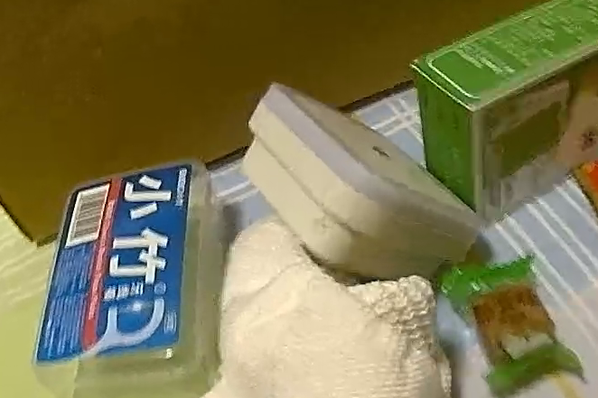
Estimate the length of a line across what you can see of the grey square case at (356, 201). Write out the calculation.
Real size ≈ 7.3 cm
Edge pixels: (253, 111), (436, 271)
Size in pixels = √((436 − 253)² + (271 − 111)²) = 243 px
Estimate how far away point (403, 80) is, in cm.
27.5
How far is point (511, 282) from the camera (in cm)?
20.0
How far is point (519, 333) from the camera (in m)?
0.190
